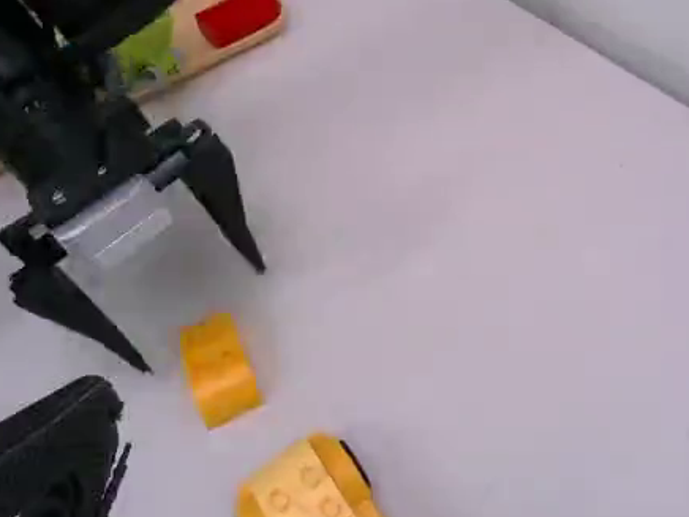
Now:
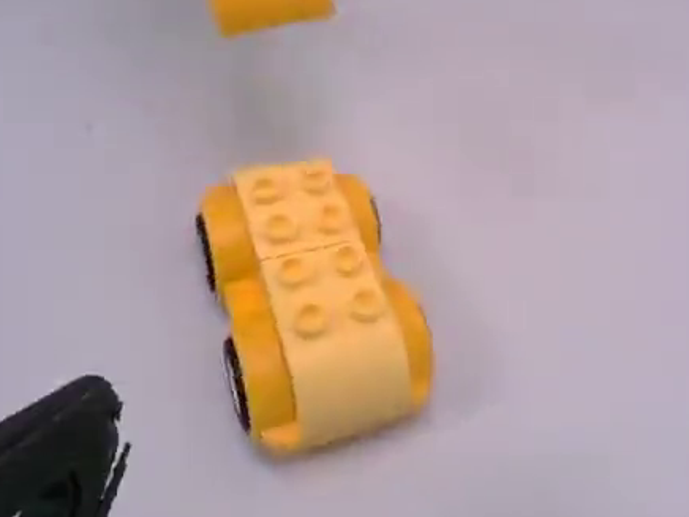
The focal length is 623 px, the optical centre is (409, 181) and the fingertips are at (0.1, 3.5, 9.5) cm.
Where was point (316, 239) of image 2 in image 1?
out of view
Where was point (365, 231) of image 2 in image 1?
[354, 496]
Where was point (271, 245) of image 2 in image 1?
out of view
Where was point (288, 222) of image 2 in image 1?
out of view
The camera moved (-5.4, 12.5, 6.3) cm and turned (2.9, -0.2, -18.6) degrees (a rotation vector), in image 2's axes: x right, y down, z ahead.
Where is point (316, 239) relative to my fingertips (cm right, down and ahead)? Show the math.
Match in image 1: out of view, so can't triangulate
Estimated depth ~ 19.5 cm
Right of the camera = (x - centre x) * depth / focal length = (316 - 409) * 19.5 / 623 = -2.9 cm
Down from the camera = (y - centre y) * depth / focal length = (239 - 181) * 19.5 / 623 = 1.8 cm
Offset = (right, down, depth) - fingertips = (-2.9, 1.8, 19.5) - (0.1, 3.5, 9.5) = (-3.0, -1.7, 10.0) cm
Between the fingers? no
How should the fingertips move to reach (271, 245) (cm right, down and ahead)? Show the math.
Match in image 1: out of view, so can't triangulate
Estimated depth ~ 19.1 cm
Right of the camera = (x - centre x) * depth / focal length = (271 - 409) * 19.1 / 623 = -4.2 cm
Down from the camera = (y - centre y) * depth / focal length = (245 - 181) * 19.1 / 623 = 2.0 cm
Offset = (right, down, depth) - fingertips = (-4.2, 2.0, 19.1) - (0.1, 3.5, 9.5) = (-4.3, -1.5, 9.6) cm
Between the fingers? no
